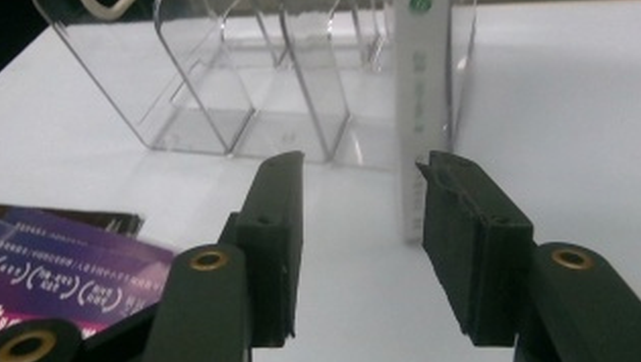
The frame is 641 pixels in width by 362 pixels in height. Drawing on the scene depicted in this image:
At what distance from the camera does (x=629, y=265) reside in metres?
0.212

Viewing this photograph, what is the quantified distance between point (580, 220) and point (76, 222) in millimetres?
313

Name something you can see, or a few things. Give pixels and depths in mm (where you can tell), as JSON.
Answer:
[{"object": "clear rack", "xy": [230, 45]}, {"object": "table", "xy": [607, 116], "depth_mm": 268}]

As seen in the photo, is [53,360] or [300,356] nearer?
[53,360]

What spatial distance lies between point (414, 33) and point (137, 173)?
263 mm

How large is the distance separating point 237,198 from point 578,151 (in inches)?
8.42

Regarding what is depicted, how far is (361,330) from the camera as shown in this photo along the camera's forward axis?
225mm

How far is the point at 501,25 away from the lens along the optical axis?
34.2 cm

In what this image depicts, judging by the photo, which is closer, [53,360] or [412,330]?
[53,360]

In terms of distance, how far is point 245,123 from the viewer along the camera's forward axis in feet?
1.093

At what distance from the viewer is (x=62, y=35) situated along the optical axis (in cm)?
27.4

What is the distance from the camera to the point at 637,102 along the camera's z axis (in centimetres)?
26.8

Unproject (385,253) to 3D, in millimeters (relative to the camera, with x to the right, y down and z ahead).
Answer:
(36, 40, 248)

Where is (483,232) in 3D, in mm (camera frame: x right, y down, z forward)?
(26, 8, 72)

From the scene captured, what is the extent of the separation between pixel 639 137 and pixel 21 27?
5.229 ft

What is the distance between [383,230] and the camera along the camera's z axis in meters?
0.256

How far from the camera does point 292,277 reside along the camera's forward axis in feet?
0.253

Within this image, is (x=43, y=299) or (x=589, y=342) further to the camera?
(x=43, y=299)
